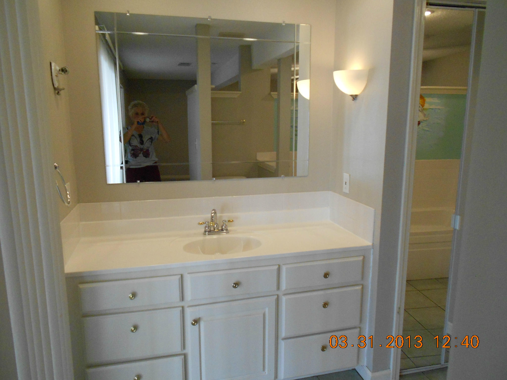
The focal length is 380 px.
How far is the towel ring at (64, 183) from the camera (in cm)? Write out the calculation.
Edge pixels: (57, 163), (65, 204)
Actual size ≈ 17.7 cm
Size in the image = sqrt((65 - 57)^2 + (204 - 163)^2) = 42 px
Distance from the camera = focal length * actual size / size in the image = 380 * 17.7 / 42 = 160.1 cm
